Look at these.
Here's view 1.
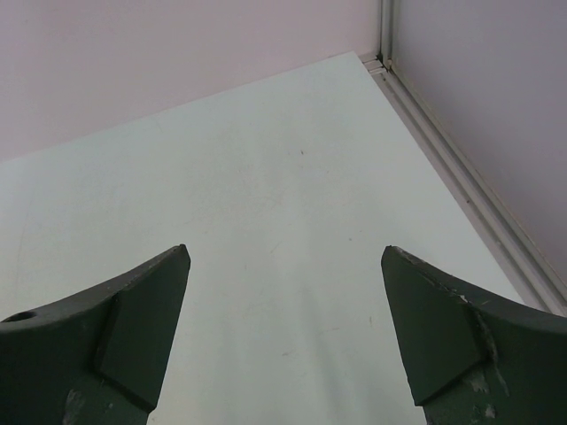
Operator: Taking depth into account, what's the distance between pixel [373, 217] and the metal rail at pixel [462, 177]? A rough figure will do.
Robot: Roughly 15 centimetres.
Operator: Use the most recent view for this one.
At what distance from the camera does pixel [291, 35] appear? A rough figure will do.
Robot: Roughly 65 centimetres.
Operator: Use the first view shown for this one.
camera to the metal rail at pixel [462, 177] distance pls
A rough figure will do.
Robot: Roughly 51 centimetres.
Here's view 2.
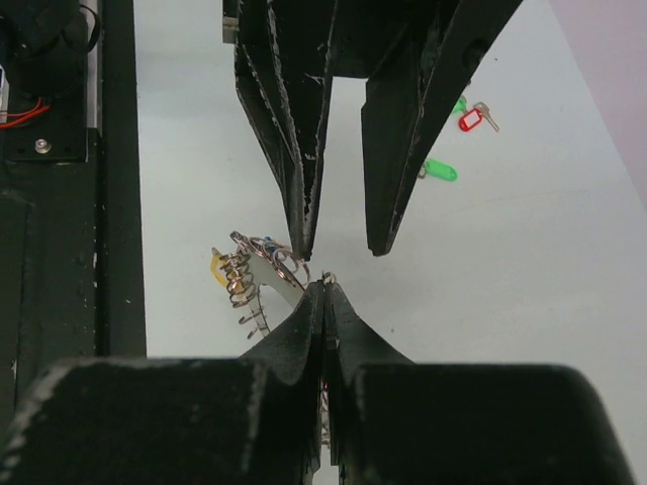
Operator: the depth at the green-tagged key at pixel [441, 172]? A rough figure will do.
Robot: Roughly 52 centimetres.
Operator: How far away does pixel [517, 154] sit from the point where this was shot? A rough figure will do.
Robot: Roughly 57 centimetres.
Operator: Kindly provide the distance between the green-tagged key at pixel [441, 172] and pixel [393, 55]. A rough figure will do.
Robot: Roughly 39 centimetres.
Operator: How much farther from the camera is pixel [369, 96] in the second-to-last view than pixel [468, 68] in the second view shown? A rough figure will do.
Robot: 49 centimetres.
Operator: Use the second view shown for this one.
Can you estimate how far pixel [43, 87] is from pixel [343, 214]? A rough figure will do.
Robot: Roughly 34 centimetres.
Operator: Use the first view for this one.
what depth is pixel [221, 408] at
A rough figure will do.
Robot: Roughly 38 centimetres.
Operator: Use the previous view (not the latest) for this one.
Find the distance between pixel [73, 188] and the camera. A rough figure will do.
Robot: Roughly 63 centimetres.
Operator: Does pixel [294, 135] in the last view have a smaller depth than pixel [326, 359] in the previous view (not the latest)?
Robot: Yep.
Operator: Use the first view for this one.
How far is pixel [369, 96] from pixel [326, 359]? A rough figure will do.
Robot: Roughly 45 centimetres.
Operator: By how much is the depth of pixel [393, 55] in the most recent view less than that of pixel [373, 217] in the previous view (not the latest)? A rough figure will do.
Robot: 33 centimetres.
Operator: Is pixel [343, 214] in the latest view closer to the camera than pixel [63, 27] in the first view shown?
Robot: Yep.
